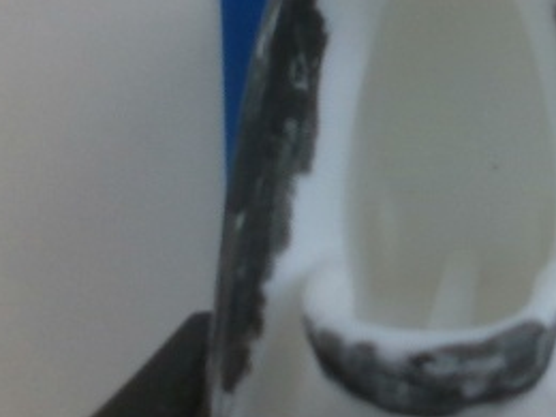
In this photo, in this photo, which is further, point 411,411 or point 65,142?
point 65,142

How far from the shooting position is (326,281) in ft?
0.29

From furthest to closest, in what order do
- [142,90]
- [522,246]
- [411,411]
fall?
1. [142,90]
2. [522,246]
3. [411,411]

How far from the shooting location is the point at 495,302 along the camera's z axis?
0.327 ft

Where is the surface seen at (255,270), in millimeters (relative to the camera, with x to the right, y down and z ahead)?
(-2, 6, 91)

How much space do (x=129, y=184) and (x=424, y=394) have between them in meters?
0.12

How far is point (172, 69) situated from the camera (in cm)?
18.2

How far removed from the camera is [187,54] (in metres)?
0.18

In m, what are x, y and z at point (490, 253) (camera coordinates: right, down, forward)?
(0.026, 0.006, 0.118)

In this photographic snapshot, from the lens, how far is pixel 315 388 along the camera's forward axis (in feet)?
0.28

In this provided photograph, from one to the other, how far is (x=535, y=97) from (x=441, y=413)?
49 mm

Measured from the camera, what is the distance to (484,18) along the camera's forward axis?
0.10m

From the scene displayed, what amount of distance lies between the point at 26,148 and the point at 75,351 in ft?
0.14

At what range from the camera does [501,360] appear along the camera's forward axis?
3.13 inches

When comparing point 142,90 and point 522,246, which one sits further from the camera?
point 142,90

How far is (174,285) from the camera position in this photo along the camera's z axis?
193 mm

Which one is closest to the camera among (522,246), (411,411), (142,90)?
(411,411)

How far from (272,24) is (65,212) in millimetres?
110

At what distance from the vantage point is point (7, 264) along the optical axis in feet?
0.65

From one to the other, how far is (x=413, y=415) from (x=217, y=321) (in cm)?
3.1

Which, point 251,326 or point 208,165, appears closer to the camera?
point 251,326

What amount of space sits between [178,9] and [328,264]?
0.10 m

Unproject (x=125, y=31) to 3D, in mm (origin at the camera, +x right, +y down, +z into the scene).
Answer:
(-28, -33, 182)
